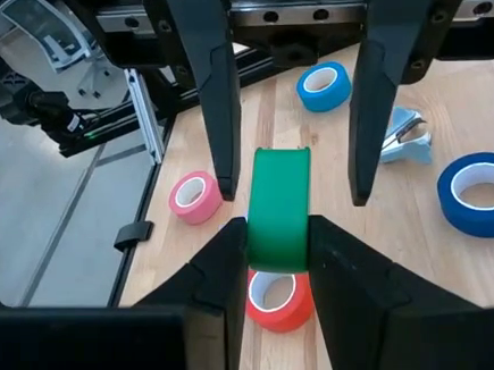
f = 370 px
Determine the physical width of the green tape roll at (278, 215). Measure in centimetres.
1.7 centimetres
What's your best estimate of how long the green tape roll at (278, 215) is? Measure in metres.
0.037 metres
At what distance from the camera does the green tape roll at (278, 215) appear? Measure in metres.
0.105 metres
